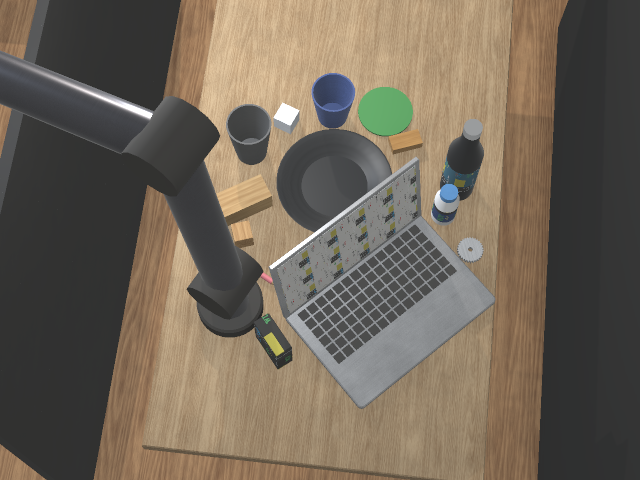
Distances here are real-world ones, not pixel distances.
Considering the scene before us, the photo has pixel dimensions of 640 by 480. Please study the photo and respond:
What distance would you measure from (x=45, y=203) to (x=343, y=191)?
0.52 m

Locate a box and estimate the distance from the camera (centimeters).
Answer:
[273, 341], 186.7 centimeters

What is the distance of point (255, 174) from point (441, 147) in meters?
0.34

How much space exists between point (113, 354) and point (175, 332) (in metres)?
0.83

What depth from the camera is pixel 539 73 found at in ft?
10.05

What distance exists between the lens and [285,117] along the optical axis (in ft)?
6.79

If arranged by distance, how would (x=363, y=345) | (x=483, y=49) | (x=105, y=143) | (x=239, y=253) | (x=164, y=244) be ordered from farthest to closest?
(x=164, y=244)
(x=483, y=49)
(x=363, y=345)
(x=239, y=253)
(x=105, y=143)

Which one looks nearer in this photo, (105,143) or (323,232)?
(105,143)

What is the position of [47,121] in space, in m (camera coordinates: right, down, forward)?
(-0.350, -0.152, 1.488)

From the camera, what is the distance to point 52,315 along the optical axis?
214.8 cm

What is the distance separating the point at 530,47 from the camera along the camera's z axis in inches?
121.70

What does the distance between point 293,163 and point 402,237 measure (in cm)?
23.7

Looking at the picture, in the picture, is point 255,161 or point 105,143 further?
point 255,161

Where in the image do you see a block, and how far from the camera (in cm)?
(405, 141), 207.3 cm

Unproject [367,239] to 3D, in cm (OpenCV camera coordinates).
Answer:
(8.0, -0.1, 194.9)

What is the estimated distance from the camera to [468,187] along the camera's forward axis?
78.84 inches

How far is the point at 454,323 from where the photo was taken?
6.421 feet

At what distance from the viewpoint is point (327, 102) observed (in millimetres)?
2112

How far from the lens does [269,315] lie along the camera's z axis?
74.13 inches
